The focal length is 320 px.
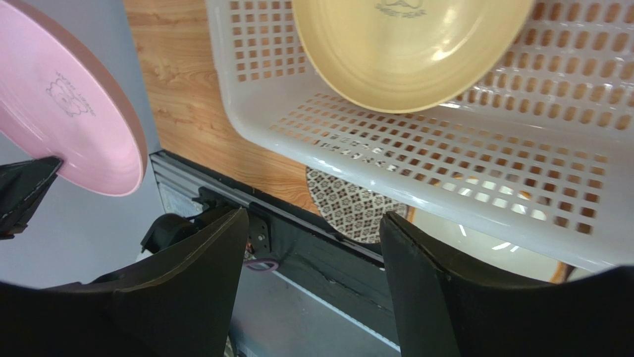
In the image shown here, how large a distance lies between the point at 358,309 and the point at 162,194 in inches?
22.40

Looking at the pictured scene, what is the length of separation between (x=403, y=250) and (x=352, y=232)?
22.2 cm

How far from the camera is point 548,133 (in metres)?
0.231

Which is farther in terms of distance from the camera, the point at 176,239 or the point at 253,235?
the point at 253,235

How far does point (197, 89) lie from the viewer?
524 mm

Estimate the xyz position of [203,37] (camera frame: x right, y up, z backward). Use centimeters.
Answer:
(-15.8, 20.3, -46.0)

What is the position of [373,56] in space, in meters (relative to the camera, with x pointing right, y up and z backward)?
(0.055, 0.109, -0.288)

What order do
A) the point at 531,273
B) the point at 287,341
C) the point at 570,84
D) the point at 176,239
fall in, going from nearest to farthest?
the point at 570,84
the point at 531,273
the point at 176,239
the point at 287,341

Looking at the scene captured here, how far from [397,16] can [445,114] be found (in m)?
0.093

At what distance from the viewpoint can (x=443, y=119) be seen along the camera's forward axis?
26.4 centimetres

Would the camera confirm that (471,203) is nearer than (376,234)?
Yes

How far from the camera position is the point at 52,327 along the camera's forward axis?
0.044m

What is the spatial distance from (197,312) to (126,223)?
2.584 feet

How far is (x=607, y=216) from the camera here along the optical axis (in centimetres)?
17.2

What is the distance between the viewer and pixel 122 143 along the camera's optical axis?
29.7 cm

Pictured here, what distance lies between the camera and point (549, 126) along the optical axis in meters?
0.232

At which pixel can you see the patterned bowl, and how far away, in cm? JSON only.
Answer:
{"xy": [349, 211], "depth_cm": 31.7}

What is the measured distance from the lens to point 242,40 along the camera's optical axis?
289 millimetres
